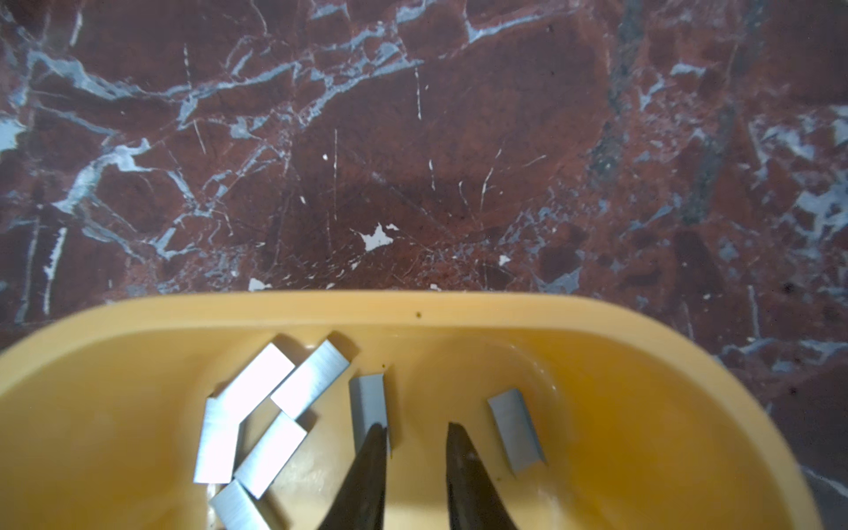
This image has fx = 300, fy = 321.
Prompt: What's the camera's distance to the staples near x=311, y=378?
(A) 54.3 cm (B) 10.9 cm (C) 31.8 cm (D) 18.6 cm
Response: B

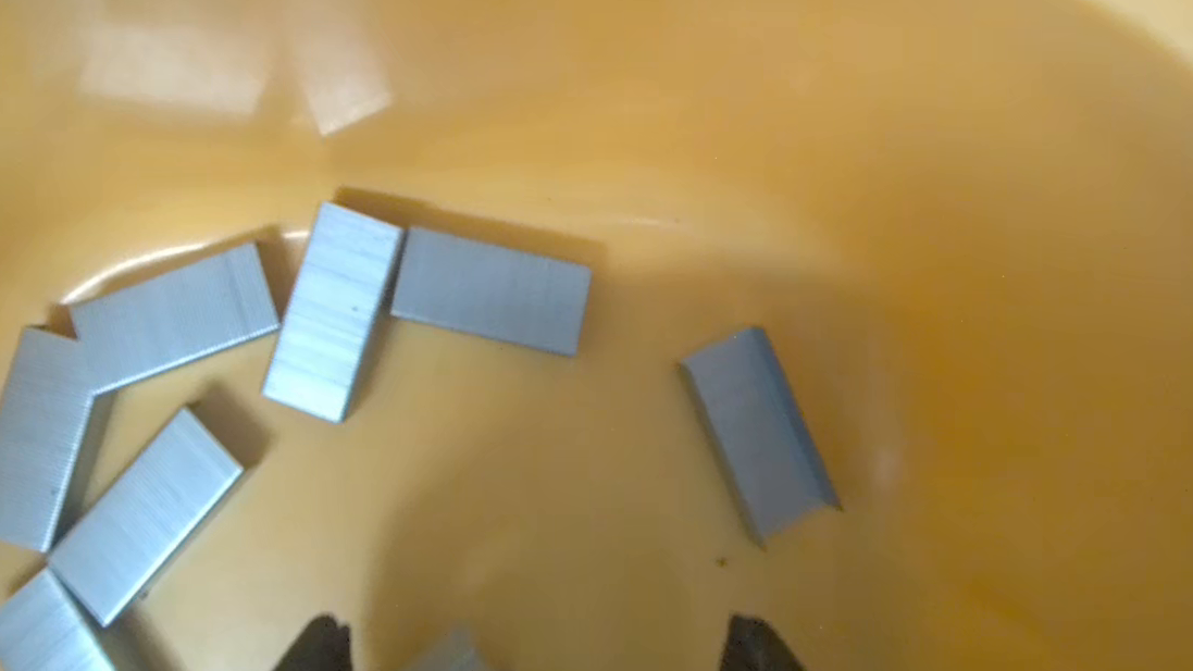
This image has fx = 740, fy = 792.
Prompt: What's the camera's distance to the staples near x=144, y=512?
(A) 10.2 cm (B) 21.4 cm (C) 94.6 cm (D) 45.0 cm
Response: A

